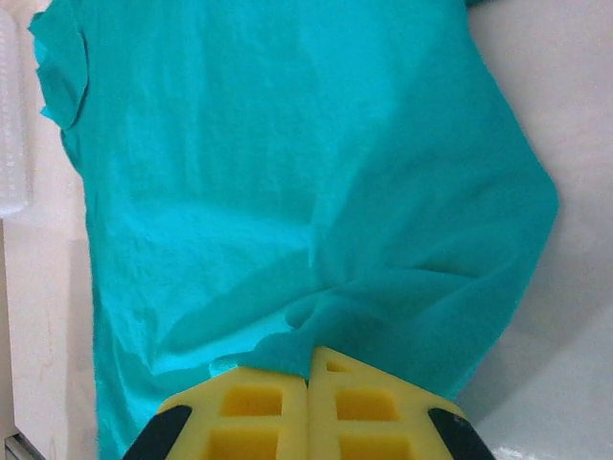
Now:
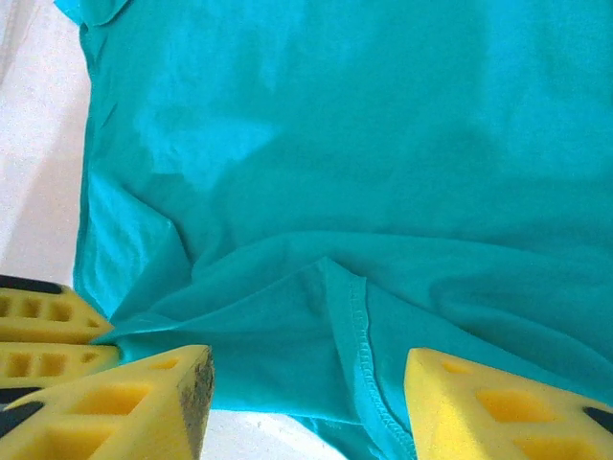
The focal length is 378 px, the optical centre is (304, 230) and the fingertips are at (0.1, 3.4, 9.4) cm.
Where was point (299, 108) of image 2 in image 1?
[224, 176]
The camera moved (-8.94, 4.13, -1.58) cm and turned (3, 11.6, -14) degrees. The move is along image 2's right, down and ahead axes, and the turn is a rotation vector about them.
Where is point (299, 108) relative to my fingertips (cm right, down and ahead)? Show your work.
In image 1: (224, 176)
Lens distortion: small
Without the rotation = (224, 176) rotated by (-3, -11.6, 14) degrees = (155, 165)
Parallax in x = 155 − 299 = -144 px
Pixels from centre = 155 − 304 = -149 px
Depth = (focal length × move right − pixels from centre × move ahead) / parallax = (378 × (-8.94) − (-149) × (-1.58)) / (-144) = (-3379.32 − 235.42) / (-144) = -3614.74 / (-144) = 25.1 cm
Right of the camera = (x − centre x) × depth / focal length = (299 − 304) × 25.1 / 378 = -0.3 cm
Down from the camera = (y − centre y) × depth / focal length = (108 − 230) × 25.1 / 378 = -8.1 cm
From the fingertips = (right, down, depth) − fingertips = (-0.3, -8.1, 25.1) − (0.1, 3.4, 9.4) = (-0.4, -11.5, 15.7) cm
If I closed now, would that point be between the fingertips? no
